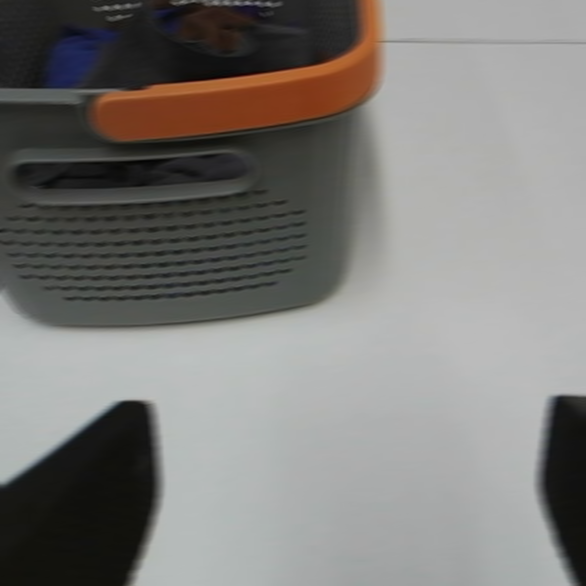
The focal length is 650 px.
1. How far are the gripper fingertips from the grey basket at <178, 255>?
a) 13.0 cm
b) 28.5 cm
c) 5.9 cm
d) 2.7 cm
b) 28.5 cm
